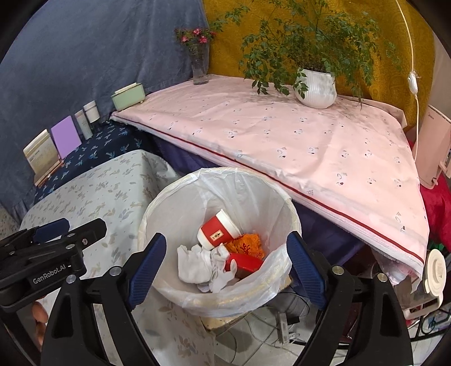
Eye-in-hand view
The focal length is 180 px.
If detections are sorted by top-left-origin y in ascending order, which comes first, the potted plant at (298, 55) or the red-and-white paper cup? the potted plant
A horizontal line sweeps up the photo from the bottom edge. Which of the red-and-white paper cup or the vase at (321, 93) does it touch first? the red-and-white paper cup
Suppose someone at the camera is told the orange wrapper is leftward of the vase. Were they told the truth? yes
